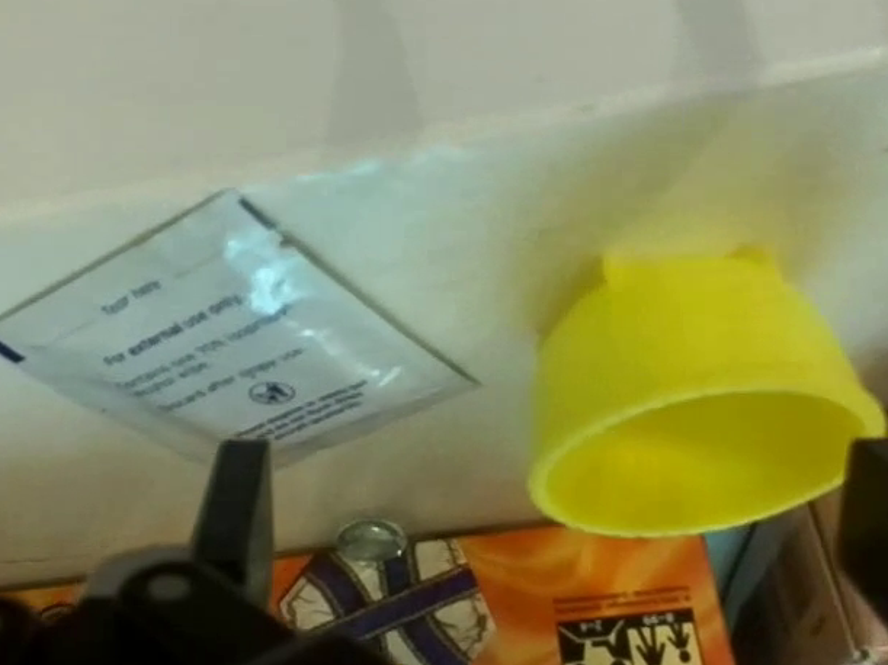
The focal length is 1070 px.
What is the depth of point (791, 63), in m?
0.153
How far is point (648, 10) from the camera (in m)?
0.164
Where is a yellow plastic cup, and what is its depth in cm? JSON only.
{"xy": [682, 474], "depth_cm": 20.4}
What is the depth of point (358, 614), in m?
0.276
